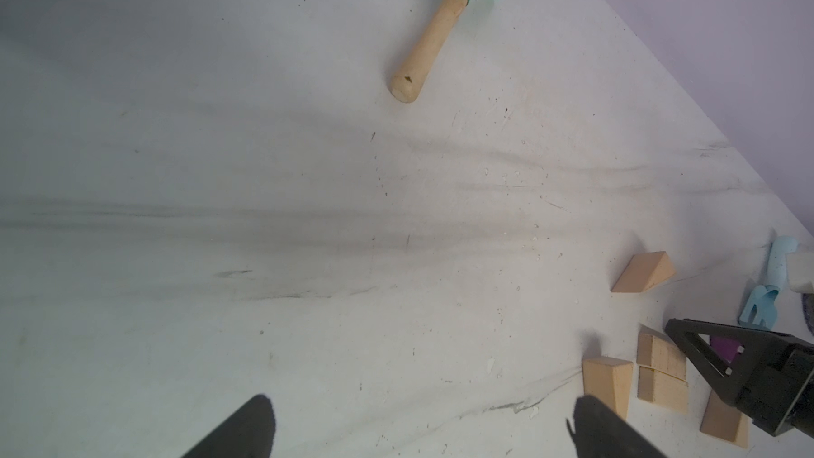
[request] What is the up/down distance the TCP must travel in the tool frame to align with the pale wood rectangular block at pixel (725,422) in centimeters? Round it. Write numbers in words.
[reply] Down by twenty-two centimetres
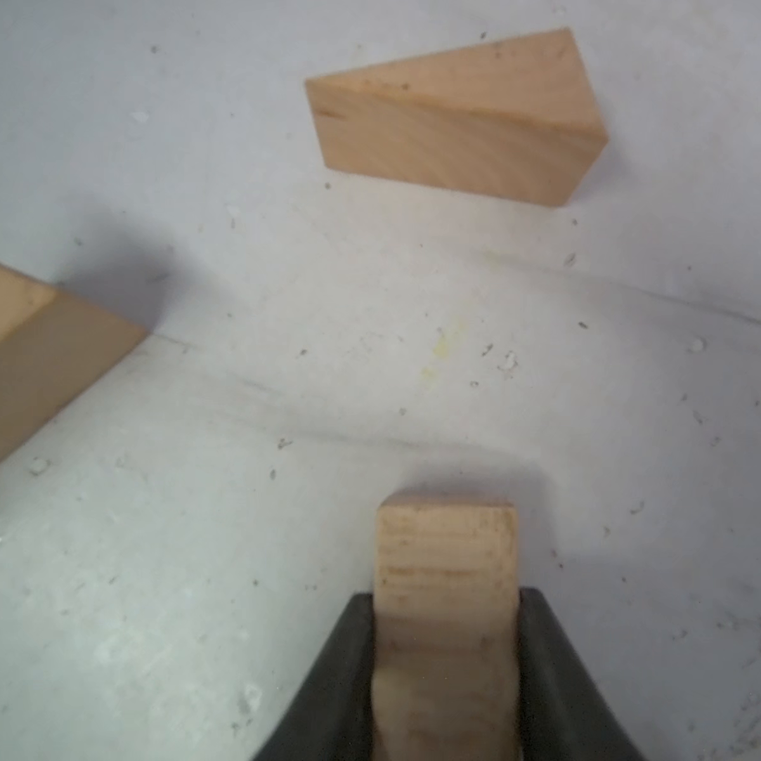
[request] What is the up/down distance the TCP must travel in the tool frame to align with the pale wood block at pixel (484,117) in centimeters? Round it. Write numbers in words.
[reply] Up by nine centimetres
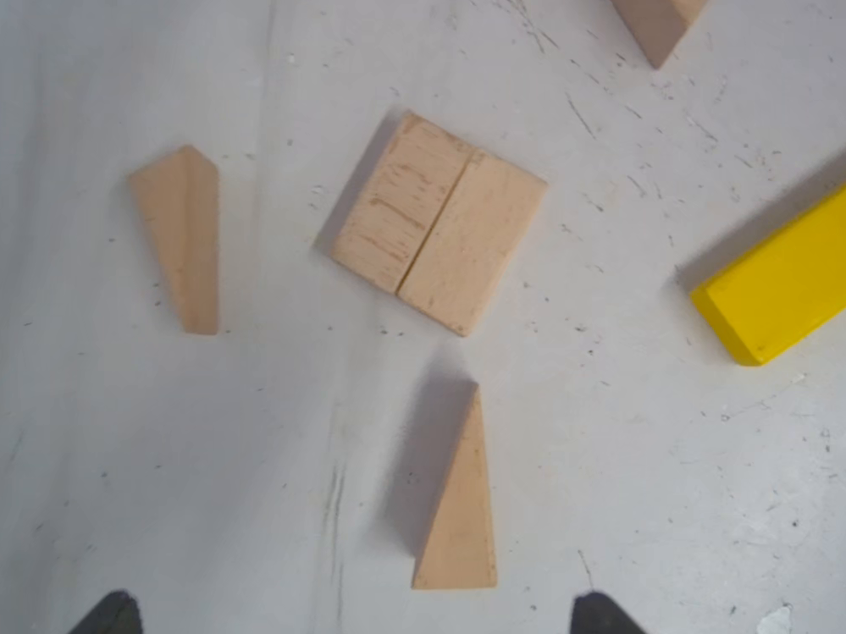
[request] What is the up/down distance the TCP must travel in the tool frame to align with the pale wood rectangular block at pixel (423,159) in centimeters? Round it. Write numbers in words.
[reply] Up by four centimetres
